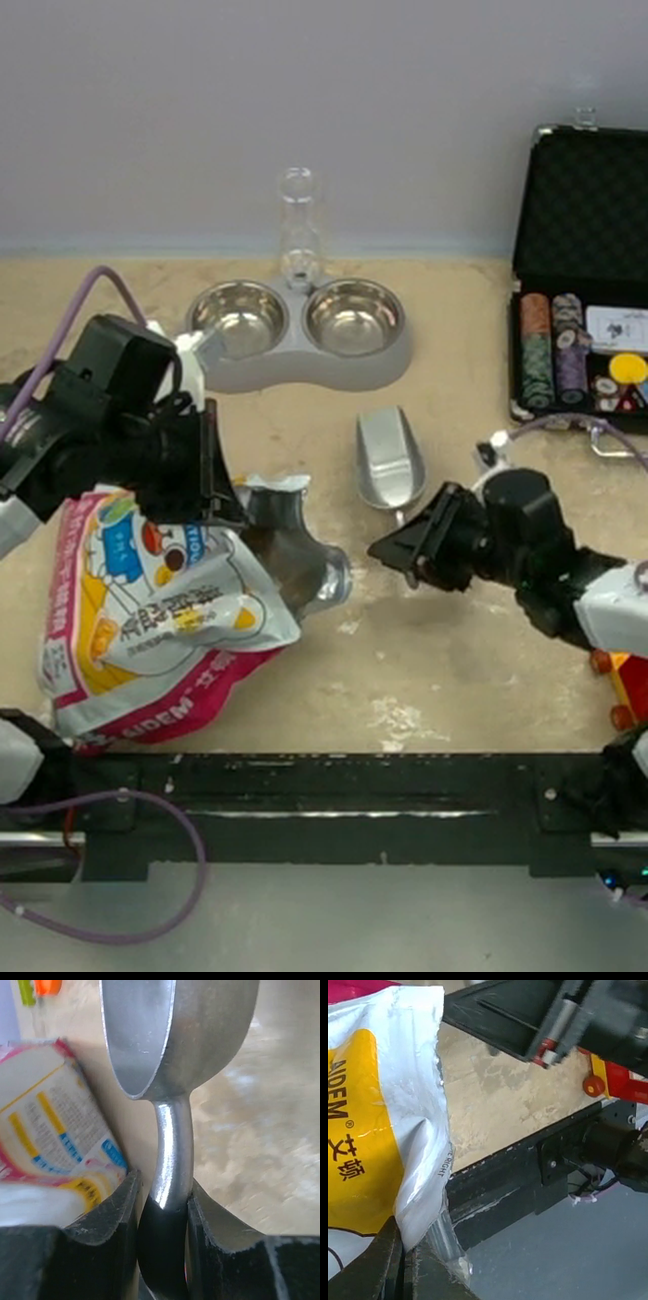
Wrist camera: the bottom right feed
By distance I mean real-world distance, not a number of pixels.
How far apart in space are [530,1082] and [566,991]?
0.227 meters

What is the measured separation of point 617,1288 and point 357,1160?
812 millimetres

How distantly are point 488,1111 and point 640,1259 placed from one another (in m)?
0.559

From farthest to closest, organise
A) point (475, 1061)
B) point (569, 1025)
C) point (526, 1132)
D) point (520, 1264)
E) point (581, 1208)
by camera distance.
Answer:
1. point (581, 1208)
2. point (520, 1264)
3. point (526, 1132)
4. point (475, 1061)
5. point (569, 1025)

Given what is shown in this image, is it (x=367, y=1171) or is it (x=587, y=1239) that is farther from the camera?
(x=587, y=1239)

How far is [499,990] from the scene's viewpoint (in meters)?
0.293

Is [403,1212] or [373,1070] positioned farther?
[373,1070]

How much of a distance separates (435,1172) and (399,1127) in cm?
2.2

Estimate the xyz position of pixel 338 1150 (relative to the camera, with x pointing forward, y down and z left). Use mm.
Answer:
(135, 4, 53)

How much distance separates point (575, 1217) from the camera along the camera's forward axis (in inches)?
25.56

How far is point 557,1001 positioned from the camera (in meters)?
0.280

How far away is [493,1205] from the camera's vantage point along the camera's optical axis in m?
0.518

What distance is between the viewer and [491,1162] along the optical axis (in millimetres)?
498

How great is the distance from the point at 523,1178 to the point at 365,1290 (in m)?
0.471

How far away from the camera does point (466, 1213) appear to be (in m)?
0.495

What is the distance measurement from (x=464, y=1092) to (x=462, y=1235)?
0.591 feet

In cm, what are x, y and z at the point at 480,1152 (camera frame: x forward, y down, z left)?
(48.5, 1.5, 1.1)

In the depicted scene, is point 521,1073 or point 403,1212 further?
point 521,1073

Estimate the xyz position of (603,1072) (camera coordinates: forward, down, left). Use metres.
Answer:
(0.550, -0.087, -0.148)

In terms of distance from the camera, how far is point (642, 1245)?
83.6 cm

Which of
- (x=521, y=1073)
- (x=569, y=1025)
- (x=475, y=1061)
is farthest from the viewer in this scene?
(x=521, y=1073)

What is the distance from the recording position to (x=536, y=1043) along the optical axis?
0.968ft

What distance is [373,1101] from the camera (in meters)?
0.138
